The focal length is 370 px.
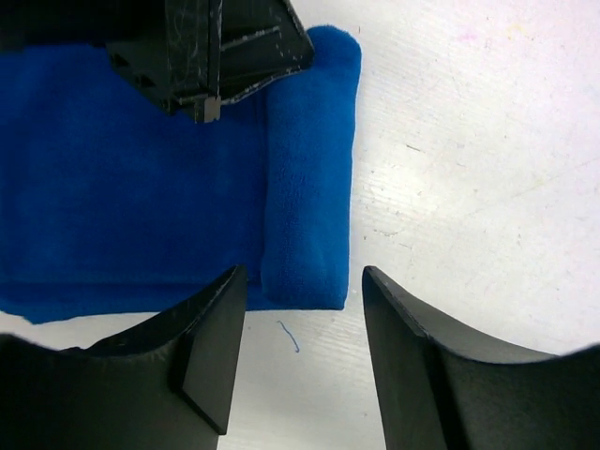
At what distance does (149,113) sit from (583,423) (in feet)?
0.713

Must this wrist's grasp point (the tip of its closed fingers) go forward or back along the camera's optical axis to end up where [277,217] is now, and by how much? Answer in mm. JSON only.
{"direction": "forward", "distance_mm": 30}

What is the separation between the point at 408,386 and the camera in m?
0.085

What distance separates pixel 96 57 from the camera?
0.196 metres

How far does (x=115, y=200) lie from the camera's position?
0.202 m

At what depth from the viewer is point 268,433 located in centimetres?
23.2

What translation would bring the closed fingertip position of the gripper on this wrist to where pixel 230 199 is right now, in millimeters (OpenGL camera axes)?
(-43, 36, -61)

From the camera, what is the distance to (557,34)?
0.250 metres

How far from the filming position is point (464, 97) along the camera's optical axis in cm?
24.3

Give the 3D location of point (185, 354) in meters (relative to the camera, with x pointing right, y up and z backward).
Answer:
(-0.025, -0.026, -0.076)

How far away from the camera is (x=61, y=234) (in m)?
0.201

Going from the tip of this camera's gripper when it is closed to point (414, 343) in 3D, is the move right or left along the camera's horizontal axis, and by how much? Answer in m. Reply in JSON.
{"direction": "right", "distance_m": 0.025}

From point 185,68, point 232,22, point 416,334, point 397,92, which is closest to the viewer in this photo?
point 416,334

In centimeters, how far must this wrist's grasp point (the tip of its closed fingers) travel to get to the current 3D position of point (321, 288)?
2.9

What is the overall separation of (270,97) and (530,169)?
18.4cm

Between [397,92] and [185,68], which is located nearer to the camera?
[185,68]

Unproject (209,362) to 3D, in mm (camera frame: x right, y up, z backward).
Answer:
(-25, -34, -95)

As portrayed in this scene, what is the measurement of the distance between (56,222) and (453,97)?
0.826ft

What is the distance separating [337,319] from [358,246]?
0.049 m

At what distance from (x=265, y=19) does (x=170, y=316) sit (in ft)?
0.431

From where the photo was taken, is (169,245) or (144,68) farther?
(169,245)

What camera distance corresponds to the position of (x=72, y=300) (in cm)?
20.4

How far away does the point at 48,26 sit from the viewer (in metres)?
0.097

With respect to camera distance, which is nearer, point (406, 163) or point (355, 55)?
point (355, 55)

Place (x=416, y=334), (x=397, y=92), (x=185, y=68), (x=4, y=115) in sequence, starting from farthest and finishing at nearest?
(x=397, y=92) → (x=4, y=115) → (x=185, y=68) → (x=416, y=334)

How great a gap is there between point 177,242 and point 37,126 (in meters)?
0.096

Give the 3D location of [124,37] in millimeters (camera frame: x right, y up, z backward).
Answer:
(-59, 62, -117)
